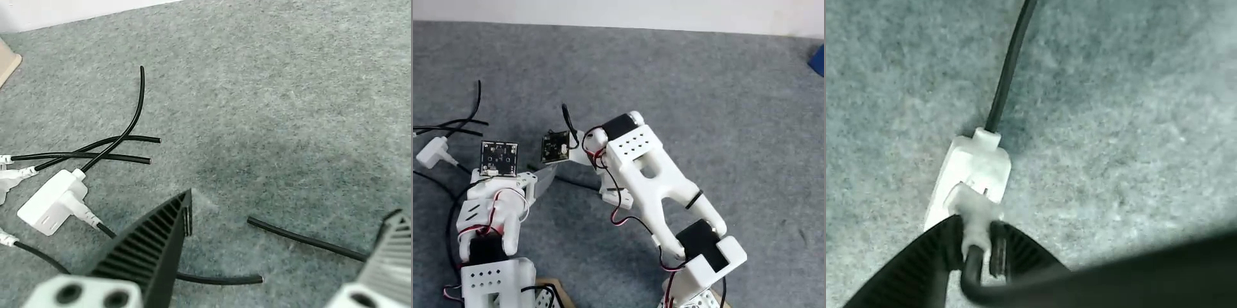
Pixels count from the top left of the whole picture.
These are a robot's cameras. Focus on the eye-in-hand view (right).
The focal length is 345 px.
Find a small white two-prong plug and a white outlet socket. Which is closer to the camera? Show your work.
Small white two-prong plug: at (970, 221), depth ≈ 12.3 cm
White outlet socket: at (973, 175), depth ≈ 14.4 cm
Depths: 12.3 < 14.4
Closer: small white two-prong plug
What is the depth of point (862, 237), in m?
0.18
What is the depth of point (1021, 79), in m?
0.15
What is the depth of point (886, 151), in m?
0.17
